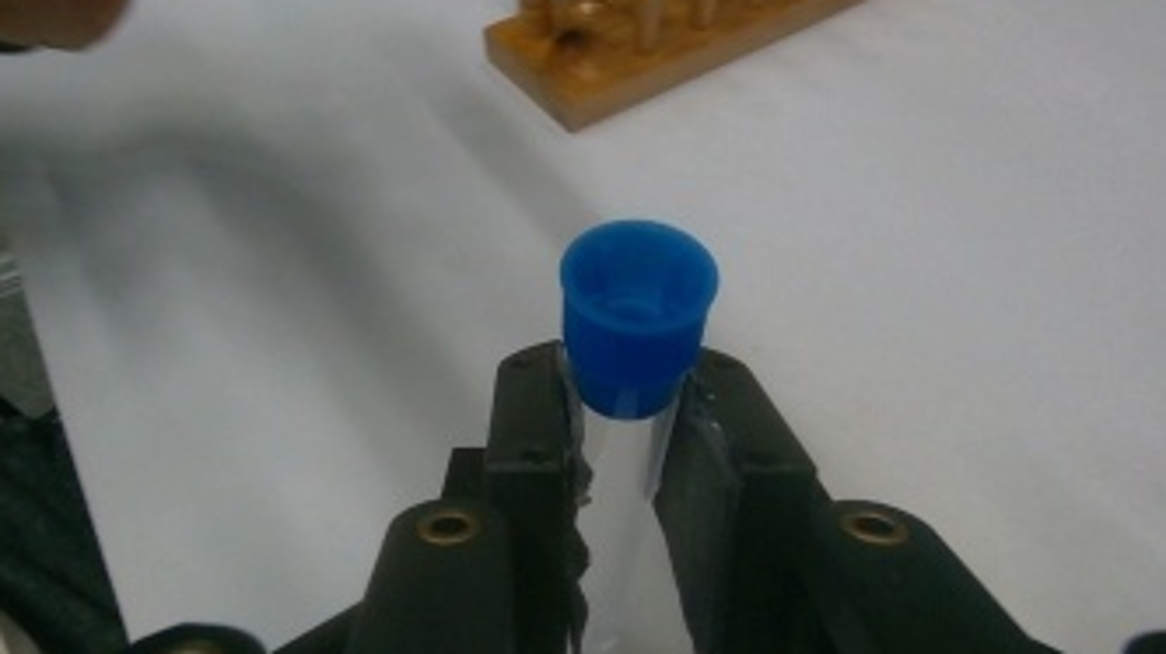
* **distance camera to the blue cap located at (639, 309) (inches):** 2.8
